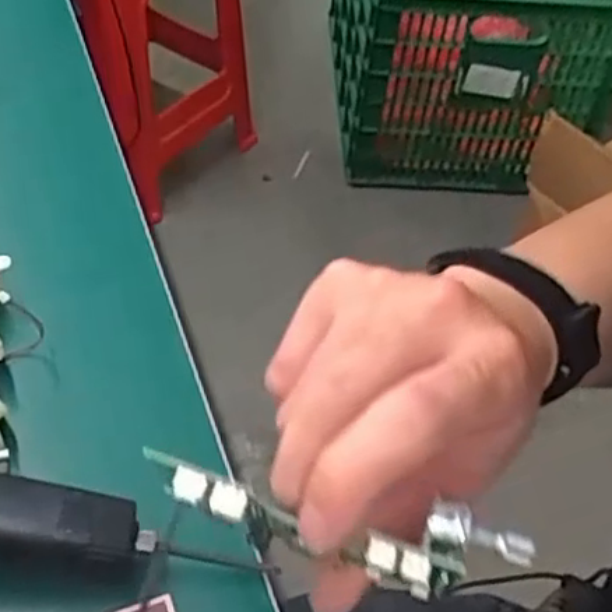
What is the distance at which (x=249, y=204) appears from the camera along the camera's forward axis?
1605 millimetres

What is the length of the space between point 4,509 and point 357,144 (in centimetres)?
130.9

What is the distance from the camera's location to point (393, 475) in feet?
0.718

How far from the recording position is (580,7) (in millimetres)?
1390

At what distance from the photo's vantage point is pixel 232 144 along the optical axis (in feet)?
5.283

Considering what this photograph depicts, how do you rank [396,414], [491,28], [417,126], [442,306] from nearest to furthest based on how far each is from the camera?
[396,414] < [442,306] < [491,28] < [417,126]

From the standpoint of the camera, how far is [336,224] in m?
1.669

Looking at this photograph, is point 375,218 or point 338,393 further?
point 375,218

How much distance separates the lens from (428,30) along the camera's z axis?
55.76 inches

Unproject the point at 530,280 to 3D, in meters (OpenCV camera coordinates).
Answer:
(0.086, -0.010, 0.340)

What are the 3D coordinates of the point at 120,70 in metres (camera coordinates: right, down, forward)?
(-0.301, -0.382, 1.395)

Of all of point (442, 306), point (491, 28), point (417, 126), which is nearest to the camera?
point (442, 306)

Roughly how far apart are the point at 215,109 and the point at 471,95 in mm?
448

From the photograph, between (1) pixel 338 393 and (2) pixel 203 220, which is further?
(2) pixel 203 220

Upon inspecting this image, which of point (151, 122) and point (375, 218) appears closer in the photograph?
point (151, 122)

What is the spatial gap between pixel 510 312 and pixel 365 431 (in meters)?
0.130

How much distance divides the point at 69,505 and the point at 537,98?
1329 millimetres

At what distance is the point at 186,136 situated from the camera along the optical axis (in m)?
1.540

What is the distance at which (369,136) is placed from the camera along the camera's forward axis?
157.0 cm

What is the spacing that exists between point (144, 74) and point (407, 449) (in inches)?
51.89

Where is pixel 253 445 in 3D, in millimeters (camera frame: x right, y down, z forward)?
(-75, 197, 1258)

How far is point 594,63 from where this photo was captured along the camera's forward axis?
1.467m

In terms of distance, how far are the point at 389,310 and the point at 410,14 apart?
4.049ft
